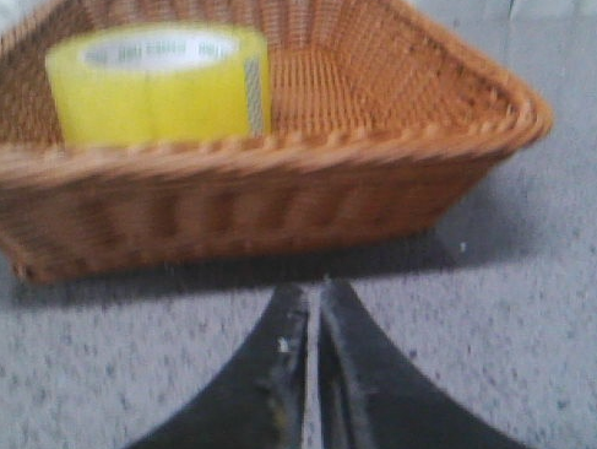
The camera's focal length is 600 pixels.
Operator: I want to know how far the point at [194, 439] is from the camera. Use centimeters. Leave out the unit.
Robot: 6
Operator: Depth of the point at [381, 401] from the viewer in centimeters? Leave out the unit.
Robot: 7
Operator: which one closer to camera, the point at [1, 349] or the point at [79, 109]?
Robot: point at [1, 349]
